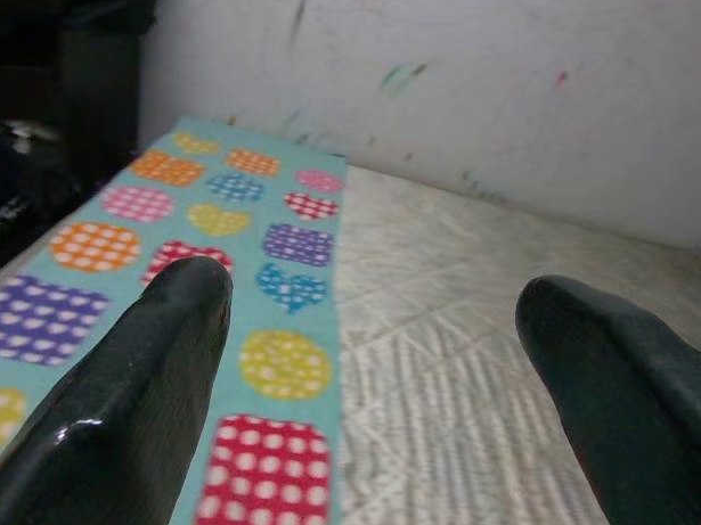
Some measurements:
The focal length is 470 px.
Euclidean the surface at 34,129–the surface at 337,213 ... 69.0 cm
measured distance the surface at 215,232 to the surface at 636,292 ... 104.5 cm
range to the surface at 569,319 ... 8.6 cm
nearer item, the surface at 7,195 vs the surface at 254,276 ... The surface at 254,276
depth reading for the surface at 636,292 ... 119.0 cm
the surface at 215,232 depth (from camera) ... 87.2 cm
